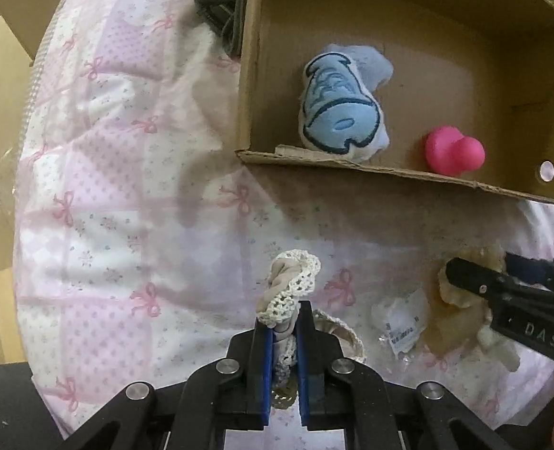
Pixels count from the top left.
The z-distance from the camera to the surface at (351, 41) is 201 mm.
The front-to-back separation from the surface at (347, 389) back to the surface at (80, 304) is 85 mm.
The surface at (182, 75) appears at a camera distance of 214 mm.
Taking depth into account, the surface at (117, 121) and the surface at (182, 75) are 69 mm apart.
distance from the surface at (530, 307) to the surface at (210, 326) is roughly 183 mm
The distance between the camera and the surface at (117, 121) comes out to 182 mm.
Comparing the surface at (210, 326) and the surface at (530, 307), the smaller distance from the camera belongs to the surface at (530, 307).
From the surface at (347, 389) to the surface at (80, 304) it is 171 mm.
